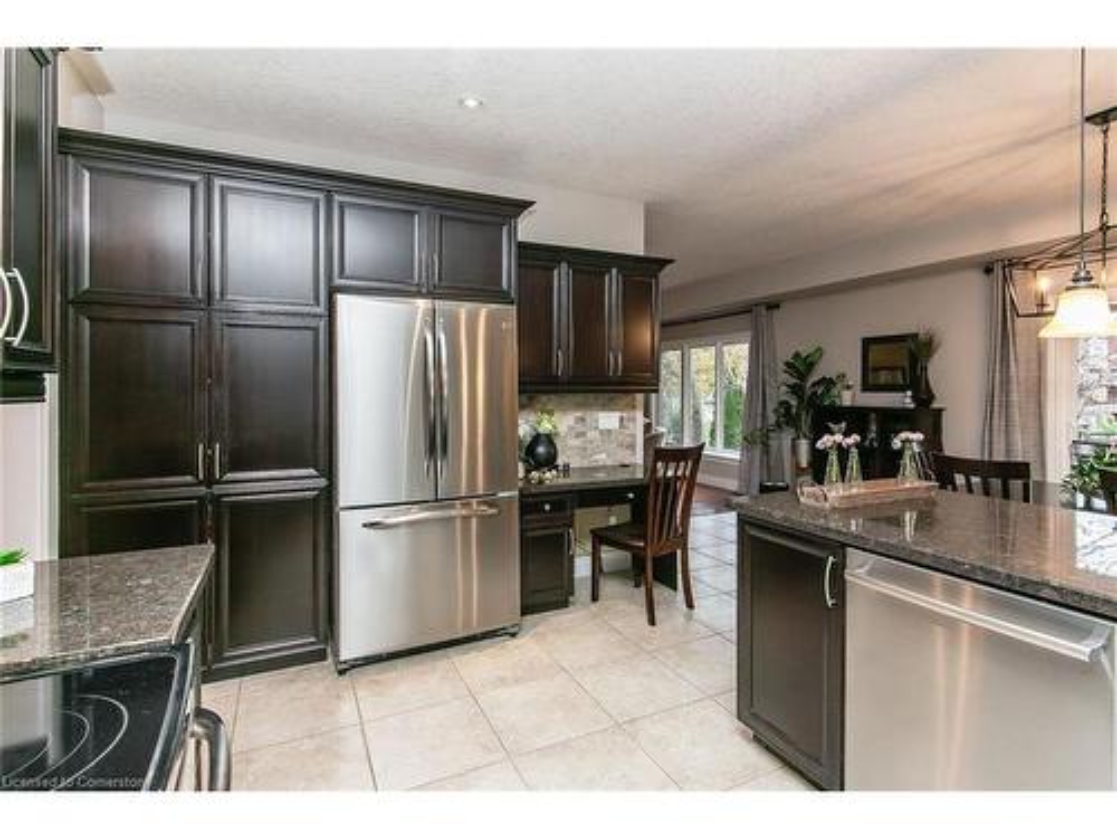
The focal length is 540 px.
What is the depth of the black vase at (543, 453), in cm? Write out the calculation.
Opposite edges: (539, 432), (539, 470)
Actual span ≈ 25.8 cm
Span in pixels = 470 - 432 = 38 px
Depth = focal length * actual span / span in pixels = 540 * 25.8 / 38 = 366.6 cm
